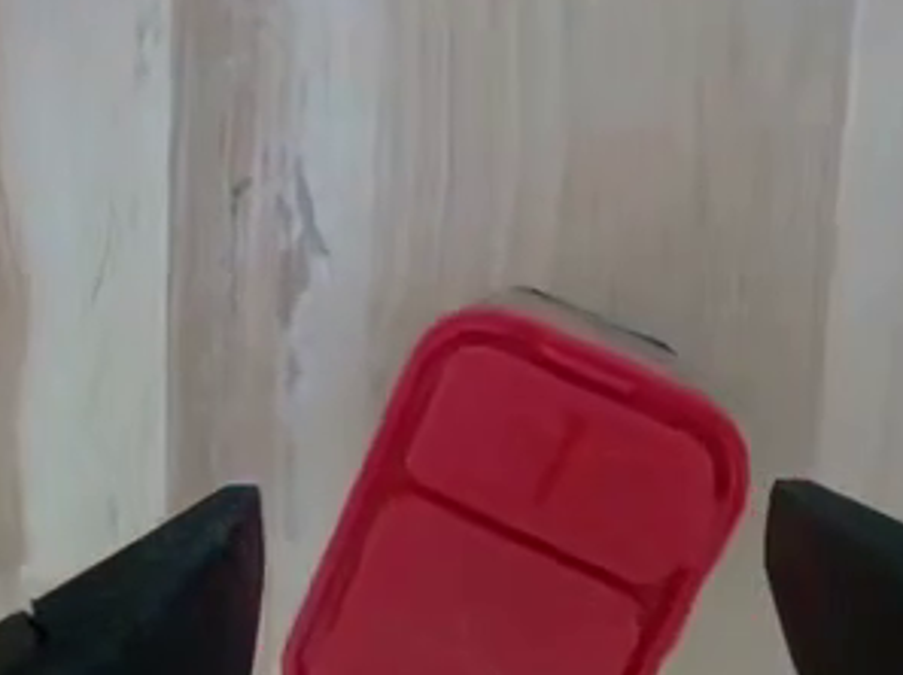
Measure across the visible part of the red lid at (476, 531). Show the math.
Real size: about 4.6 cm
Edge pixels: (359, 472), (680, 633)
Size in the image = sqrt((680 - 359)^2 + (633 - 472)^2) = 359 px
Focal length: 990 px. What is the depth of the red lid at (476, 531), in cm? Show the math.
Depth = focal length * real size / size in the image = 990 * 4.6 / 359 = 12.7 cm
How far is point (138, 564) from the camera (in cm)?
8.3
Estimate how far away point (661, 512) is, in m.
0.122
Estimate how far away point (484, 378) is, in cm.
12.5
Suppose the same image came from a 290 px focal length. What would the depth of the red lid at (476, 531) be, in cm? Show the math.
Depth = focal length * real size / size in the image = 290 * 4.6 / 359 = 3.7 cm
